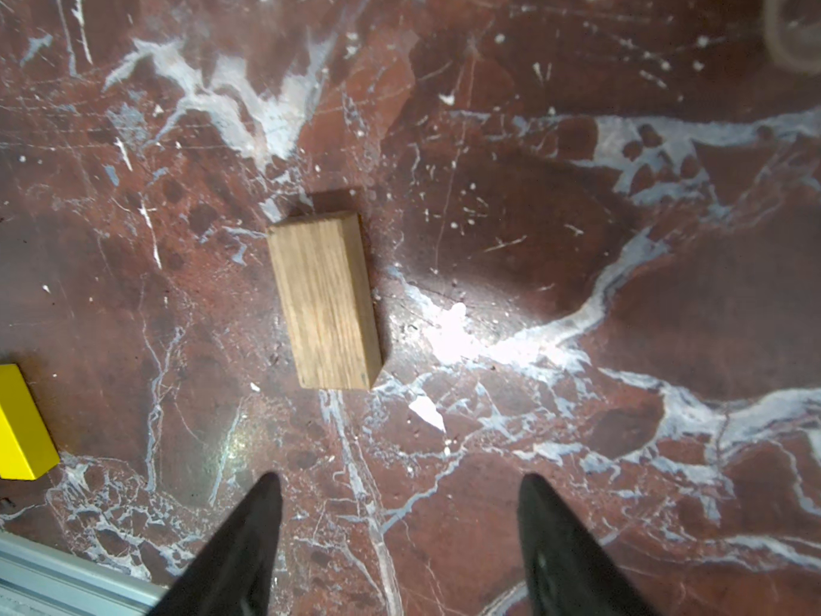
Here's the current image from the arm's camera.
**left shift needed to align gripper with the brown wood block at (324, 300)?
A. Yes
B. No**
A

**Approach-axis distance from fingertips to the brown wood block at (324, 300), please.
A. 11.7 cm
B. 5.8 cm**
B

**In the wrist camera, up or down from the end effector centerline, how far is the brown wood block at (324, 300)?**
1.2 cm up

